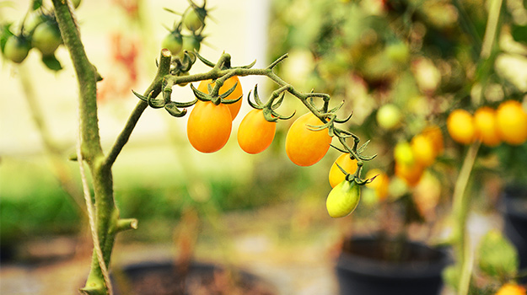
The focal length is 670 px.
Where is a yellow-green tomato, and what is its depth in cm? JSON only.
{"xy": [343, 199], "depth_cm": 38.4}
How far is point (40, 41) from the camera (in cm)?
47.5
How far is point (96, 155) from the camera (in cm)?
42.9
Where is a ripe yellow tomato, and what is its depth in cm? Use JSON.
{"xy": [307, 141], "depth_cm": 38.7}
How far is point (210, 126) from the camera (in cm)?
38.5
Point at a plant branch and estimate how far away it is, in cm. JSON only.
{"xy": [140, 108], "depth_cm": 39.7}
